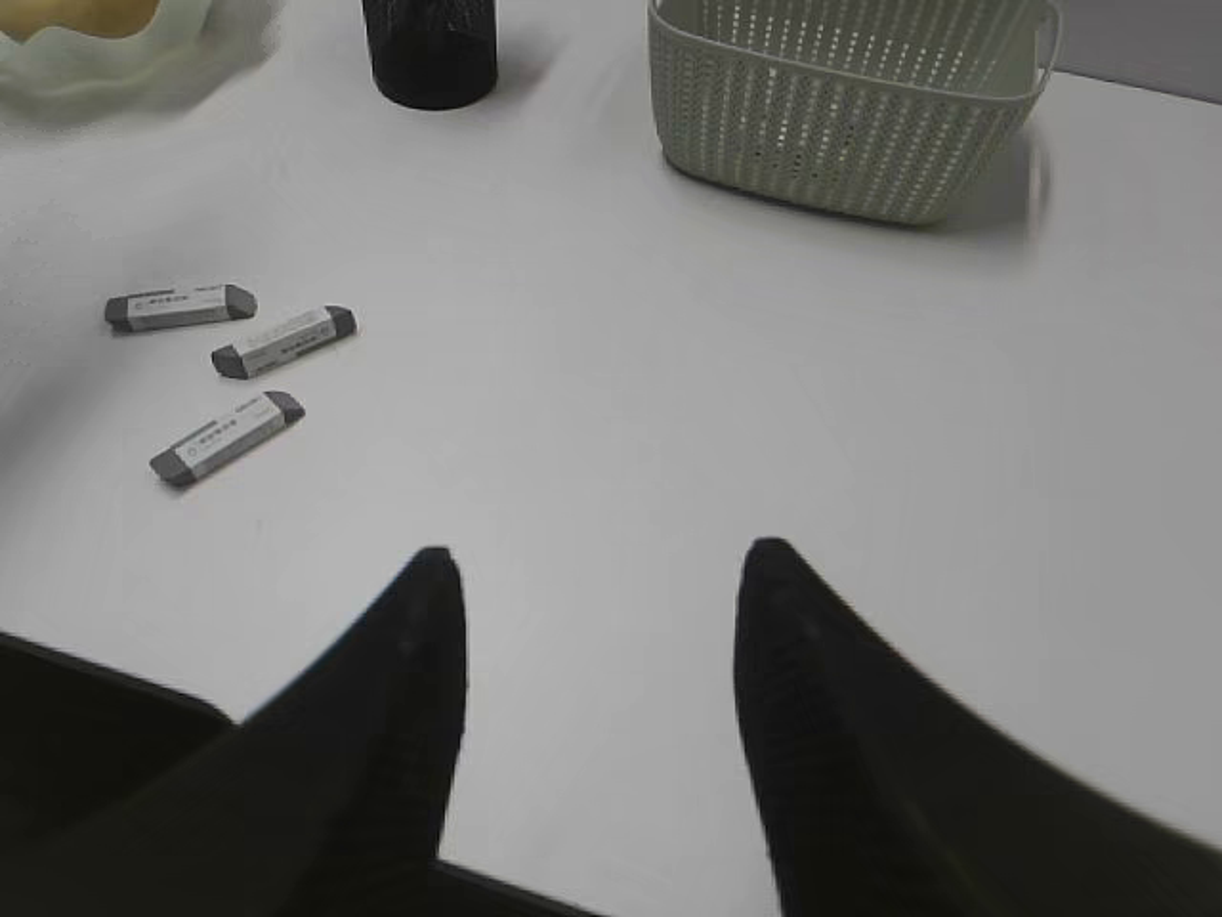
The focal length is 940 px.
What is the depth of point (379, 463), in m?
0.403
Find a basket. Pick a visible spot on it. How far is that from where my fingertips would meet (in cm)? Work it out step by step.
Where the fingertips would meet: at (605, 620), depth: about 12.1 cm
Basket: at (850, 106), depth: about 46.2 cm
Ahead = object depth - fingertip depth = 46.2 - 12.1 = 34.1 cm
Right of the fingertips: about 11.7 cm
Down from the fingertips: about -18.1 cm
Straight-line distance = sqrt(ahead^2 + right^2 + down^2) = sqrt(34.1^2 + 11.7^2 + (-18.1)^2) = 40.3 cm
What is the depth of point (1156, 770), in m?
0.340
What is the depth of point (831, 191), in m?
0.508
